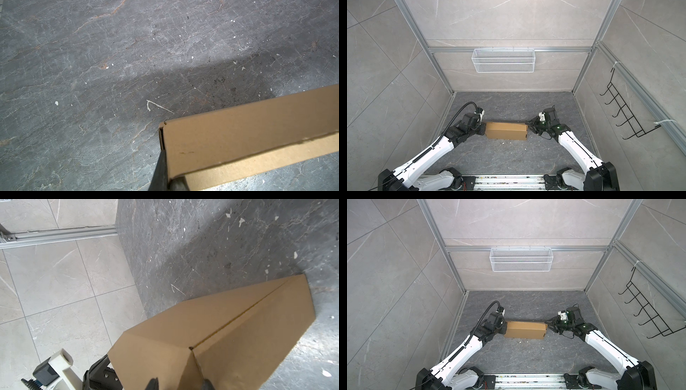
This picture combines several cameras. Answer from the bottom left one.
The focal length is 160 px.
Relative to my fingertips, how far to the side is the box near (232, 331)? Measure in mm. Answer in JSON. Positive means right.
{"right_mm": 37}

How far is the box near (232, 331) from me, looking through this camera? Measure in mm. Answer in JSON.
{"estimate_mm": 107}

